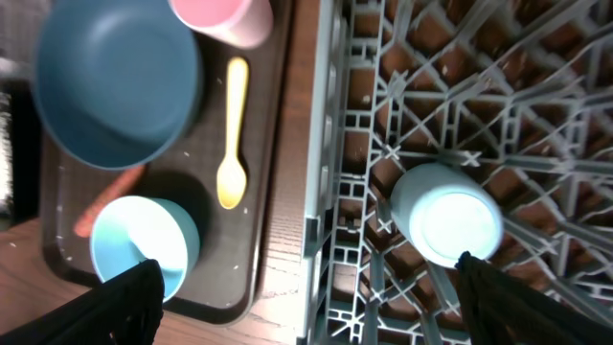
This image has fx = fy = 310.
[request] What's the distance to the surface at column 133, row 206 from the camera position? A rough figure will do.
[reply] ~341 mm
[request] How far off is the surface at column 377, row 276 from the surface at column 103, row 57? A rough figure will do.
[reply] ~388 mm
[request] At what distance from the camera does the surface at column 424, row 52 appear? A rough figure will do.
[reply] ~289 mm
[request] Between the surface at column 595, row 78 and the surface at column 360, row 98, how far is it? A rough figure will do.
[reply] ~192 mm
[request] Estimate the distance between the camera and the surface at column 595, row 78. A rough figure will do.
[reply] ~254 mm
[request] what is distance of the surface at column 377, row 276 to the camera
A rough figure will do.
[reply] ~254 mm
